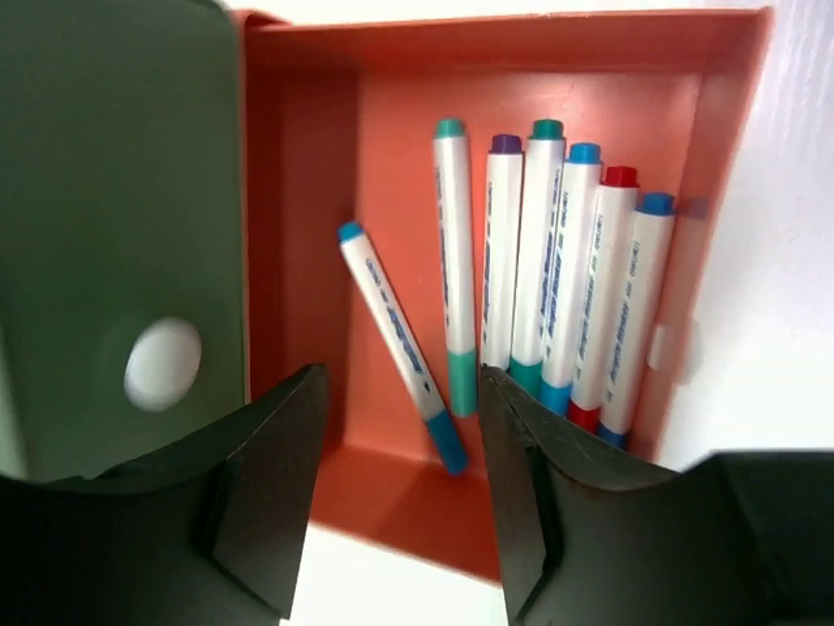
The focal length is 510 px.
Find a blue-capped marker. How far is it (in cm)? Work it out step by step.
Location: (398, 342)
Opposite edges: (346, 225), (460, 474)
Size in pixels = √((460 − 346)² + (474 − 225)²) = 274 px
Real size ≈ 12.3 cm
Depth = focal length × real size / size in pixels = 510 × 12.3 / 274 = 22.9 cm
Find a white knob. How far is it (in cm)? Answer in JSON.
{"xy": [163, 364], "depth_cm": 13.3}
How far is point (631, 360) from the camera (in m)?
0.190
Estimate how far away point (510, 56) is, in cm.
17.1
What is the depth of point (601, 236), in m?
0.183
